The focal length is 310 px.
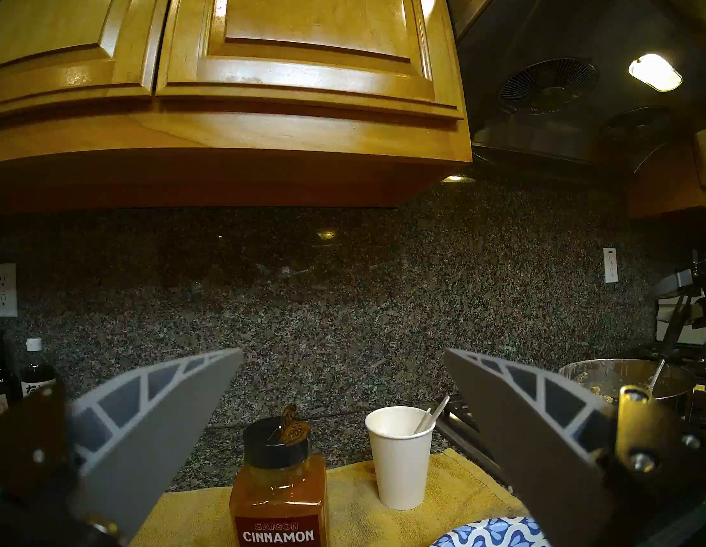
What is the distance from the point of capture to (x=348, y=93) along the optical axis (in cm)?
38.4

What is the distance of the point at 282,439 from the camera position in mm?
231

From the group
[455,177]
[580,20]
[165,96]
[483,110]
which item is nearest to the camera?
[165,96]

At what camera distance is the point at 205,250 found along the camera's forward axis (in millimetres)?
603

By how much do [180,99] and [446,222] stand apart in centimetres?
61.2

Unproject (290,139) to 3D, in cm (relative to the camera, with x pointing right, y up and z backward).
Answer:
(-7.8, 17.0, -38.1)

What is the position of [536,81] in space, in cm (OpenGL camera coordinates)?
(36.4, 37.7, -54.8)

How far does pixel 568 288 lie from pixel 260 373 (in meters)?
0.870

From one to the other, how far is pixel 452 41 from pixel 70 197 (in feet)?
2.275

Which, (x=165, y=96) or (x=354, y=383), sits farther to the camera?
(x=354, y=383)

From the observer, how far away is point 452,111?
42.6 centimetres

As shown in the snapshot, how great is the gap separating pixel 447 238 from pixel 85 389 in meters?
0.861

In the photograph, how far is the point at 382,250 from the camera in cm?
70.8

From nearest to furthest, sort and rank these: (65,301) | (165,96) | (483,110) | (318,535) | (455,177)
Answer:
(318,535), (165,96), (65,301), (483,110), (455,177)

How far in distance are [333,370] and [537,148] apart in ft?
2.507

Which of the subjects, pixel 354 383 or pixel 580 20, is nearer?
pixel 580 20

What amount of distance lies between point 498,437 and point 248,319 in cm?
59.7

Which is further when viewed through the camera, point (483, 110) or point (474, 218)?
point (474, 218)

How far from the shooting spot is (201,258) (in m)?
0.600

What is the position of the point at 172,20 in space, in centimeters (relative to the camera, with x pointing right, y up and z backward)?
(-22.8, 32.2, -32.2)

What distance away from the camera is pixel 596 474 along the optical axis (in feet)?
0.164

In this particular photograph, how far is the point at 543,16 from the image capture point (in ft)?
1.249

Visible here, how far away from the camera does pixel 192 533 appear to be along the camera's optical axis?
299 millimetres
